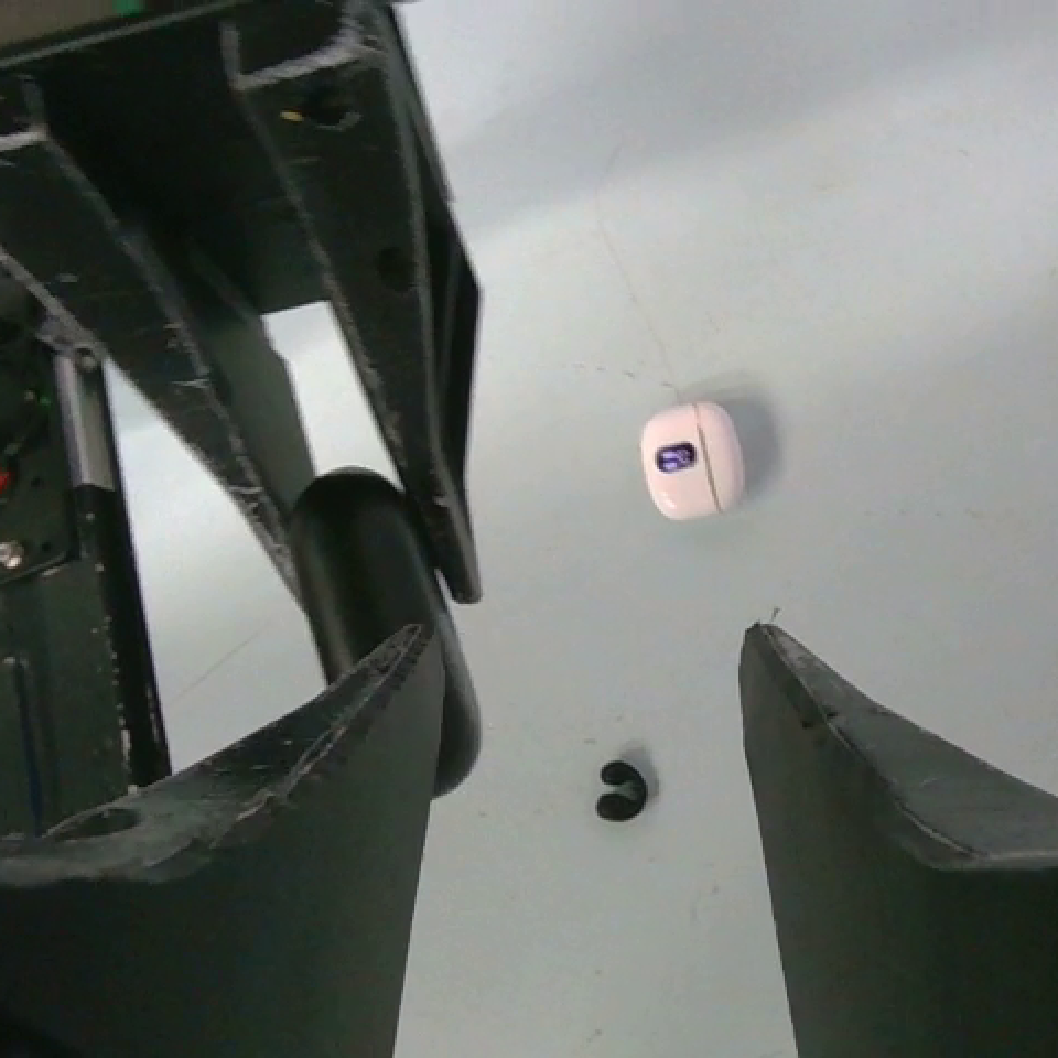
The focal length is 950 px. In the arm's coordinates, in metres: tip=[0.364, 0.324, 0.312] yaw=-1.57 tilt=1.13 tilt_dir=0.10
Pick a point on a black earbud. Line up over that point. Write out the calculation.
Black earbud: at (624, 799)
Where the gripper would land: (727, 721)
Error right in the image ~ -0.047 m
Error up in the image ~ -0.034 m
Image right, in the arm's axes = (cos(yaw), sin(yaw)) = (cos(-1.57), sin(-1.57)) = (0.001, -1.000)
Image up, in the arm's axes = (-sin(yaw), cos(yaw)) = (1.000, 0.001)
Move = error right * image right + error up * image up = -0.047 * (0.001, -1.000) + (-0.034) * (1.000, 0.001) = (-0.034, 0.047) m
Target = tip + move = (0.364, 0.324) + (-0.034, 0.047) = (0.330, 0.371) m
Length of the move = sqrt((-0.034)**2 + 0.047**2) = 0.058 m
Lined up before the move (within 0.02 m)? 0.058 >= 0.02, so no
